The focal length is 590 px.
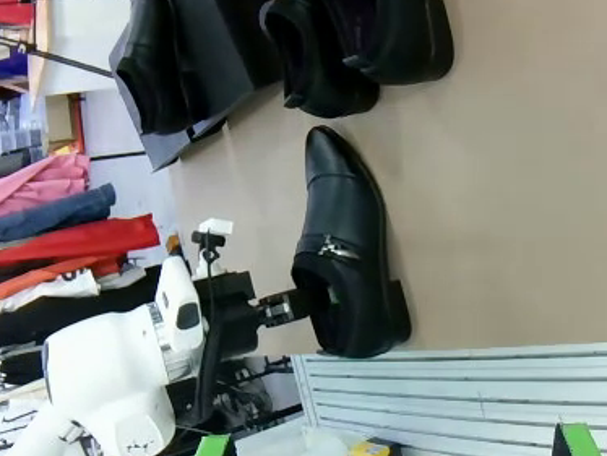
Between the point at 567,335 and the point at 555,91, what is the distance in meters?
0.21

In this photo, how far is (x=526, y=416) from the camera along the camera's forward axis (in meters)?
0.69

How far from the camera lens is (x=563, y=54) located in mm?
429

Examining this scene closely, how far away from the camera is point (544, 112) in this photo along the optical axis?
455 millimetres

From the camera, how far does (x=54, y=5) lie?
3090 mm

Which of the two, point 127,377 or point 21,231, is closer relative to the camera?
point 127,377

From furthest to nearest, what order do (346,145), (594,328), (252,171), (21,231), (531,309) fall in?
(21,231), (252,171), (346,145), (531,309), (594,328)

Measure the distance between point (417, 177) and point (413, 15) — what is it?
17.5 cm

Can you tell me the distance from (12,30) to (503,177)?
4.08 meters

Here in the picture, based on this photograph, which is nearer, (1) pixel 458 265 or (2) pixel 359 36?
(2) pixel 359 36

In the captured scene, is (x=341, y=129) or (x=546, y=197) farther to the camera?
(x=341, y=129)

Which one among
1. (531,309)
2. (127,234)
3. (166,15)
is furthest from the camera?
(127,234)

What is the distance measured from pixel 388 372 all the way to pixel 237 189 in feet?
1.26

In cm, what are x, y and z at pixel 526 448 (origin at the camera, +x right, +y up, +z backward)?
(28.7, -28.8, -69.5)

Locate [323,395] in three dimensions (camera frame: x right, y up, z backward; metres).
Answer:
(0.035, -0.324, -1.117)

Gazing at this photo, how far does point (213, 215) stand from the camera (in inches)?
41.87

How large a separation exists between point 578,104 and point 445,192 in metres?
0.17

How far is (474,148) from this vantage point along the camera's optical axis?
1.732 feet

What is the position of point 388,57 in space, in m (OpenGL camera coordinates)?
(0.071, 0.149, -0.496)

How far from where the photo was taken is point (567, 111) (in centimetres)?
43.6

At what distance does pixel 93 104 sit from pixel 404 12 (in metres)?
6.02

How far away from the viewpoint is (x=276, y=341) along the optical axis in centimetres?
93.5

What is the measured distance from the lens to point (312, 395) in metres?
1.16
